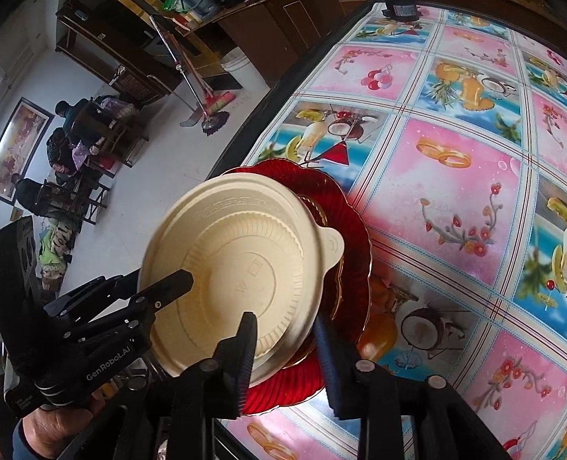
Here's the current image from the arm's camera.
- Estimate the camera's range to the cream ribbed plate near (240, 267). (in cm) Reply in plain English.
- The camera is 17.4 centimeters from the cream ribbed plate near (240, 267).
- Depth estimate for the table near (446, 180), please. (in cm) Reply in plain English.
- About 17.3 centimeters.
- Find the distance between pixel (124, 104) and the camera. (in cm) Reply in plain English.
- 230.9 centimeters or so.
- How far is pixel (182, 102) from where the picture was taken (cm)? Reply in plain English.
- Its depth is about 245.0 centimeters.
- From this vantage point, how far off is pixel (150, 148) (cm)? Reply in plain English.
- Somewhere near 238.0 centimeters.
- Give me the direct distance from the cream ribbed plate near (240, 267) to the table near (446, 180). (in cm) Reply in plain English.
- They're about 18.6 centimeters apart.
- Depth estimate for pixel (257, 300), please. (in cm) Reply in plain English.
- Around 15.8 centimeters.
